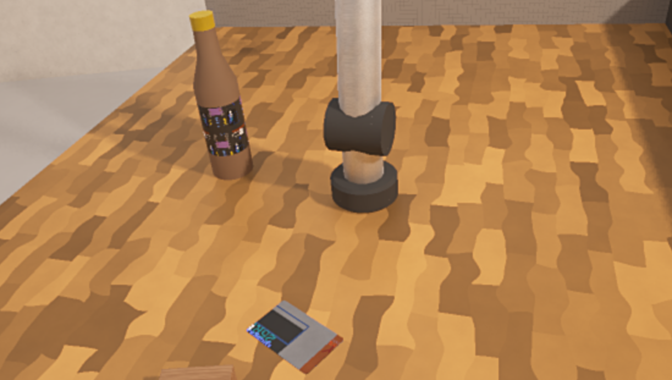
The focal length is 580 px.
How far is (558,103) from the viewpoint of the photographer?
3.070 feet

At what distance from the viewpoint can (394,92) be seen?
1022 millimetres

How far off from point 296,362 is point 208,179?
366 mm

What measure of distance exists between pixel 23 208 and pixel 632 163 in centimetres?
83.3

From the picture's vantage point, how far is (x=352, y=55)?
2.129 ft

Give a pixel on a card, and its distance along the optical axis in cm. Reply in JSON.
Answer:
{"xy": [295, 336], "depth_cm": 57.8}

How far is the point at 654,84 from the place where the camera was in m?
0.960

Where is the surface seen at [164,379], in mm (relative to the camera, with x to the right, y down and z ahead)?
(-154, 168, 519)

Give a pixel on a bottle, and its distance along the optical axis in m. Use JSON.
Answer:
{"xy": [219, 103], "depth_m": 0.761}

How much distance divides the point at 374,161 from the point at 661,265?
0.325 meters

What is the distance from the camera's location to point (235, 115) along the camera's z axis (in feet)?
2.566

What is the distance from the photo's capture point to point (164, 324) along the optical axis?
606 millimetres

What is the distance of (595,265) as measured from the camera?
0.629 metres

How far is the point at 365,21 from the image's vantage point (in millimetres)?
632

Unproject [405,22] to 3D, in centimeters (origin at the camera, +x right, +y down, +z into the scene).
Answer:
(15.2, -37.3, 129.8)

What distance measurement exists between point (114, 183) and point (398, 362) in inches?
20.32
